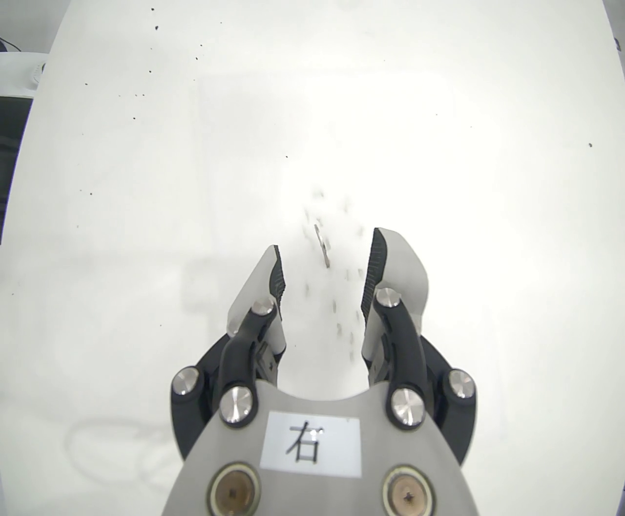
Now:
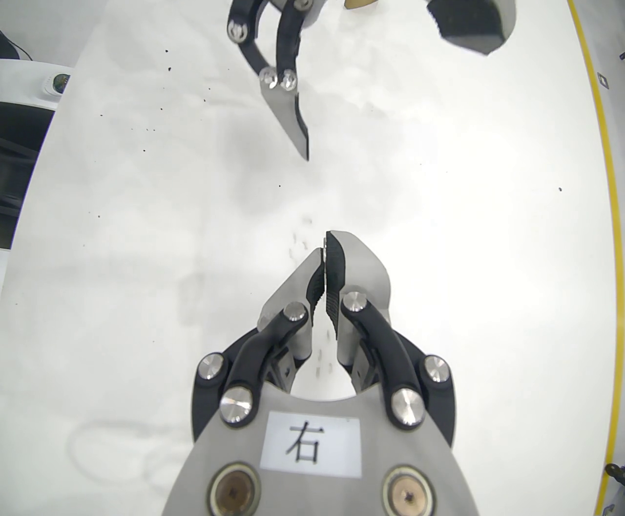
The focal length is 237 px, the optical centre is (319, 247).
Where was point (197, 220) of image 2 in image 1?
[196, 200]
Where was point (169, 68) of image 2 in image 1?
[156, 27]
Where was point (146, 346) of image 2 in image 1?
[149, 340]
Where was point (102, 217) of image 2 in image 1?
[91, 201]
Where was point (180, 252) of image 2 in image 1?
[179, 236]
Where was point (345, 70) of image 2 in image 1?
[356, 20]
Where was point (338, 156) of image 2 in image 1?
[352, 121]
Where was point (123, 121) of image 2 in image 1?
[106, 91]
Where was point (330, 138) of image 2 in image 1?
[342, 100]
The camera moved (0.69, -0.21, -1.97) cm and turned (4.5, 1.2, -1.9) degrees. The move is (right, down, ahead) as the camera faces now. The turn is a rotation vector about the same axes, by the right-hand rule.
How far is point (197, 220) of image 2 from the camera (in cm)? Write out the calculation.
Match in image 1: (196, 200)
Lens distortion: small
Without the rotation = (196, 200) rotated by (-4.5, -1.2, 1.9) degrees = (193, 215)
Parallax in y = 215 - 220 = -5 px, too small to triangulate
Estimated depth ≈ 17.7 cm
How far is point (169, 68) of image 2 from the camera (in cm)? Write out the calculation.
Match in image 1: (156, 27)
Lens distortion: too large to triangulate
Estimated depth ≈ 19.1 cm
